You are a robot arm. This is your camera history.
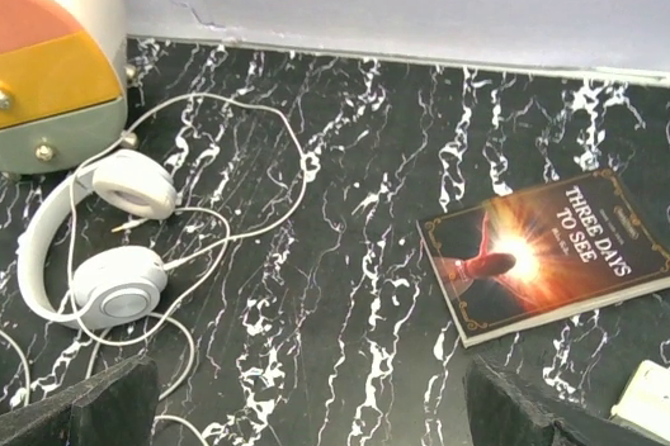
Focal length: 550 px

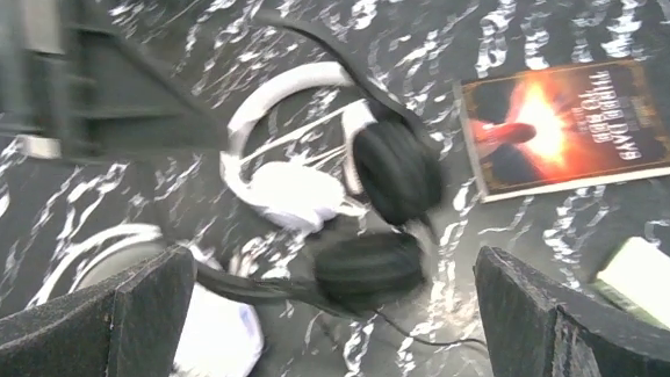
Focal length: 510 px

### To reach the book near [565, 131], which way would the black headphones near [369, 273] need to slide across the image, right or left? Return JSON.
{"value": "right"}

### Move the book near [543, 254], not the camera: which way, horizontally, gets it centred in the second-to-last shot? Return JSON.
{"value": "left"}

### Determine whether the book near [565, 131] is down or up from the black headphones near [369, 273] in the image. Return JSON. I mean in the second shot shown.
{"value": "up"}

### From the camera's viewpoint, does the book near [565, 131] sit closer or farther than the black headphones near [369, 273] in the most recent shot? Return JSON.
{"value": "farther"}

